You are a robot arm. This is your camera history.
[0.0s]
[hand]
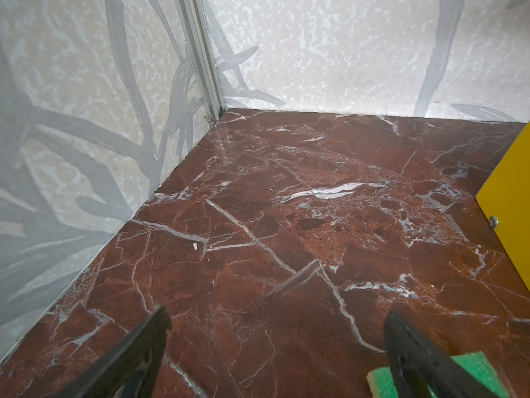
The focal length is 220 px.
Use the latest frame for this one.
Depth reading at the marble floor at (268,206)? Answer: Close to 25.9 centimetres.
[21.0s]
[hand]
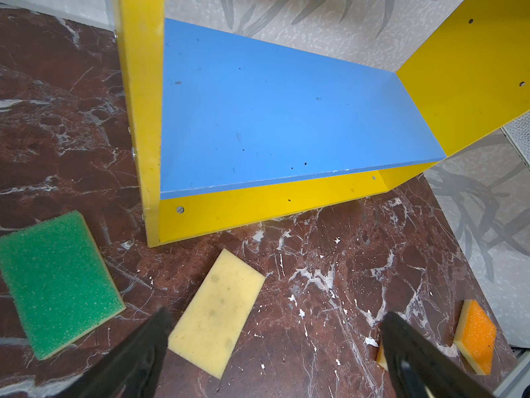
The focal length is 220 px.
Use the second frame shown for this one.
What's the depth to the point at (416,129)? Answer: It's 40.1 centimetres away.
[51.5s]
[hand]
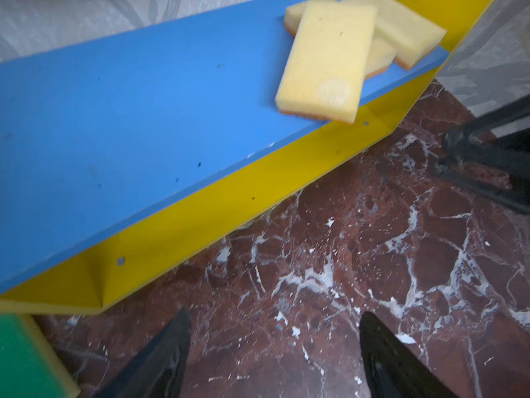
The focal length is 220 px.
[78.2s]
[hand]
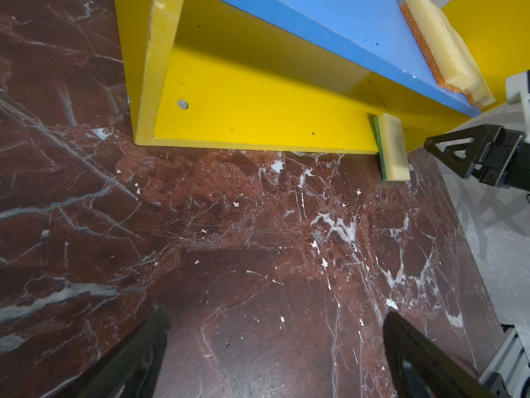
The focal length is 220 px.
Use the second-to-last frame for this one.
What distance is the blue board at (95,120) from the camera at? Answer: 19.7 centimetres or so.
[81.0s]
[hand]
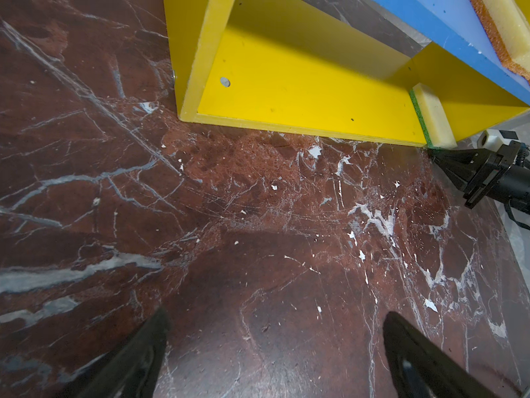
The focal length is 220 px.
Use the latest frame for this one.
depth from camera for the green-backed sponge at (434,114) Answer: About 39.2 centimetres from the camera.
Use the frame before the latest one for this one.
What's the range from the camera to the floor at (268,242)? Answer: Roughly 23.5 centimetres from the viewpoint.
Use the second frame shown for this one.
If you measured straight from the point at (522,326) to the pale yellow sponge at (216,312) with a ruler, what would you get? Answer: Roughly 74.7 centimetres in a straight line.
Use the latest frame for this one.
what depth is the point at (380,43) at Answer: That's 41.3 centimetres.
